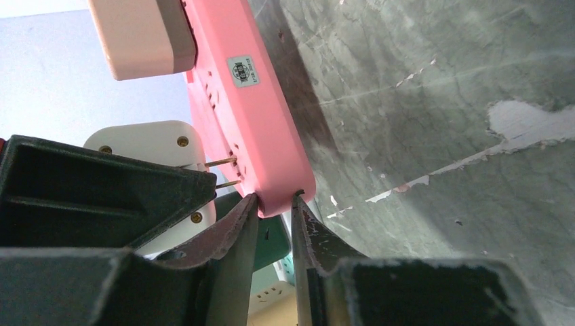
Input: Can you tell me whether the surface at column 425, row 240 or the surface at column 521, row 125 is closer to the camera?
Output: The closer one is the surface at column 521, row 125.
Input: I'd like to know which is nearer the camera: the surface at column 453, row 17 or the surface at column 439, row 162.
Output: The surface at column 453, row 17 is nearer the lens.
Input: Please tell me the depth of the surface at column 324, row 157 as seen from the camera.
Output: 18.9 centimeters.
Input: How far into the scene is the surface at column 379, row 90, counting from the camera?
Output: Roughly 12.5 centimeters.
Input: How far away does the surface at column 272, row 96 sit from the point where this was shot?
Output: It's about 15.4 centimeters away.
